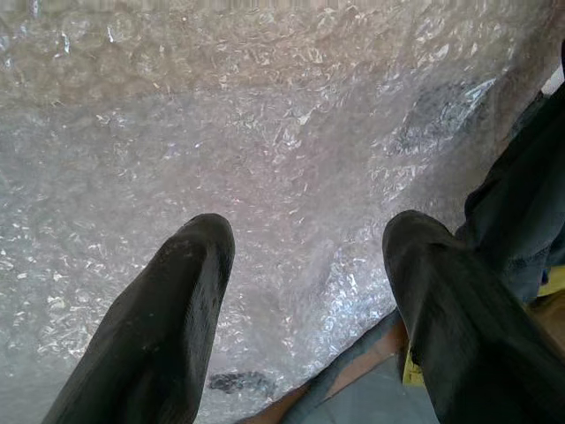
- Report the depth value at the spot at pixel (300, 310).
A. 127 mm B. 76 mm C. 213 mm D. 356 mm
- C
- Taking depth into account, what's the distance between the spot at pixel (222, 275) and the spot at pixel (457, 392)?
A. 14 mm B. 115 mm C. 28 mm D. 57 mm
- D
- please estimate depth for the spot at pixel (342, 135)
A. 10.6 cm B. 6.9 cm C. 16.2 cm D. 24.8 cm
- C
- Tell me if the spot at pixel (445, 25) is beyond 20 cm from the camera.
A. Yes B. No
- B
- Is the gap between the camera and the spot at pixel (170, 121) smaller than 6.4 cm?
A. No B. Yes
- A
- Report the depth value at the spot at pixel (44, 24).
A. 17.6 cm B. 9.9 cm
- B
